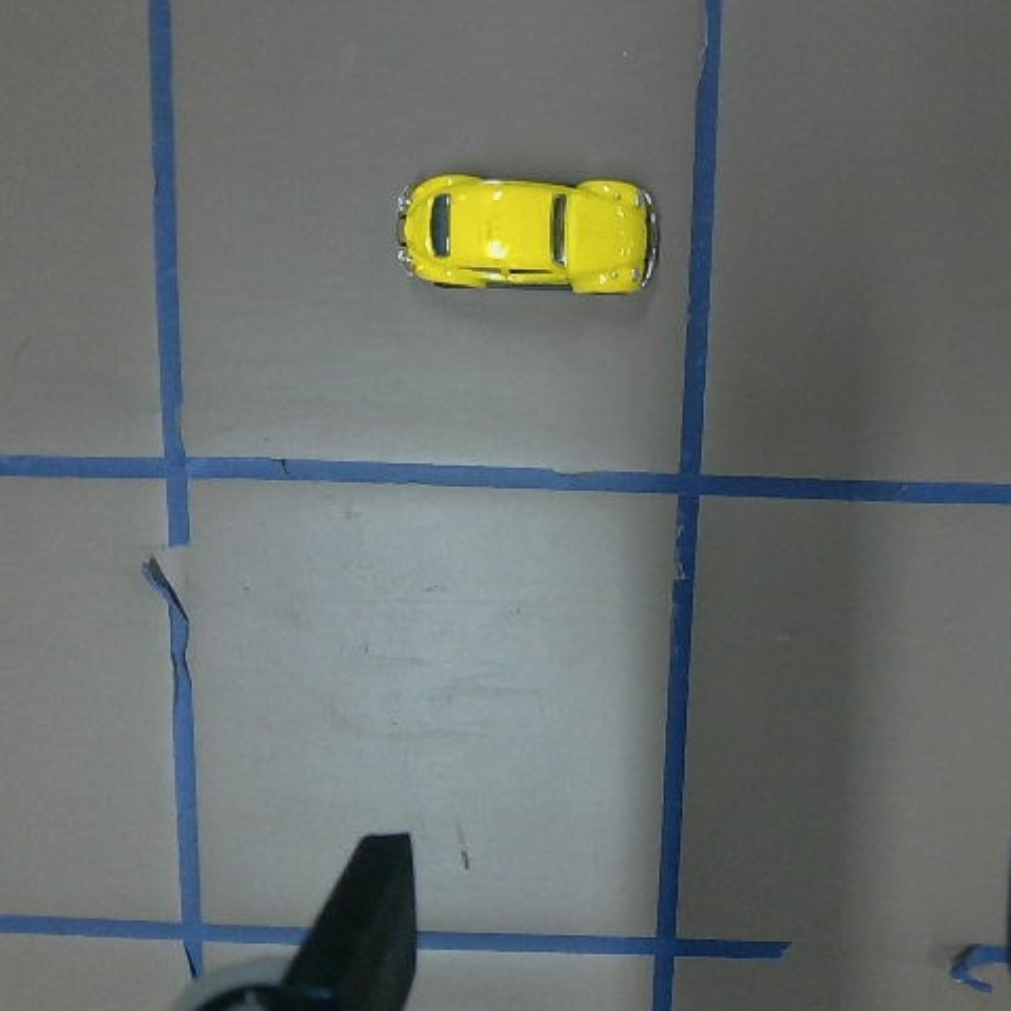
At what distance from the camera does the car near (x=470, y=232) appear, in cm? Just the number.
41.4
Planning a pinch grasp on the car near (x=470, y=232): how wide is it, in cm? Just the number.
4.4
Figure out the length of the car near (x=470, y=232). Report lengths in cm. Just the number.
11.4
